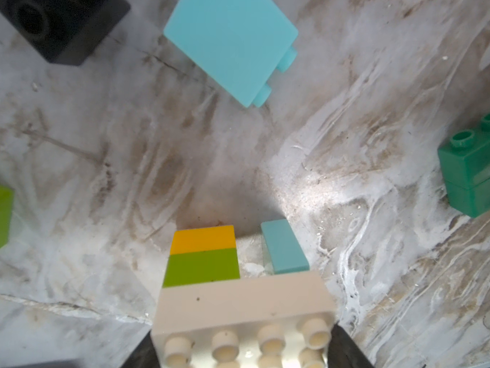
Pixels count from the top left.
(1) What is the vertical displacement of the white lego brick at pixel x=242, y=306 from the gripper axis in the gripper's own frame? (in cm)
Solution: up 1.8 centimeters
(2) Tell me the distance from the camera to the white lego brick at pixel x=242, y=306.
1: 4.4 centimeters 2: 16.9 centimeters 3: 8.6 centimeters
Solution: 3: 8.6 centimeters
